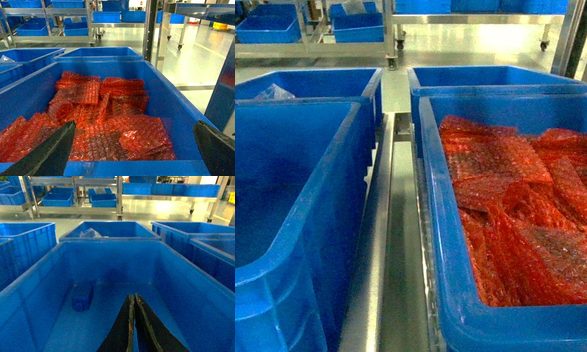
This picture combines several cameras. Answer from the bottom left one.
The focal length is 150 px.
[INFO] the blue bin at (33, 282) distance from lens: 262 millimeters
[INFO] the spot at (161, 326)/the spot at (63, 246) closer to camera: The spot at (161, 326)
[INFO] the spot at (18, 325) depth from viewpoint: 217 millimeters
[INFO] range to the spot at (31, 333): 250 millimeters
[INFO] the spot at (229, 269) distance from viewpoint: 340 millimeters
